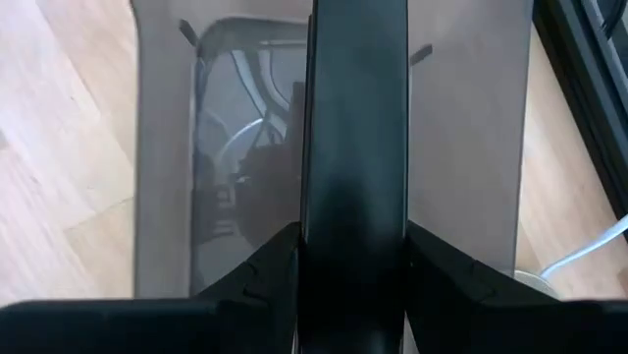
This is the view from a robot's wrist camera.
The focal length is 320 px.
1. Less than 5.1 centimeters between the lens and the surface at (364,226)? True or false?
false
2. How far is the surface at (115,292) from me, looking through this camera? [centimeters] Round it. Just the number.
17
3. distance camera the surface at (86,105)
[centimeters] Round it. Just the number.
17
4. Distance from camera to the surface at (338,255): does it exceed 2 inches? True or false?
true
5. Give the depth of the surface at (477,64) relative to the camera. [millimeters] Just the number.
196
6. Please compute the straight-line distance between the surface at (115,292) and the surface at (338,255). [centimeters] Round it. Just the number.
15
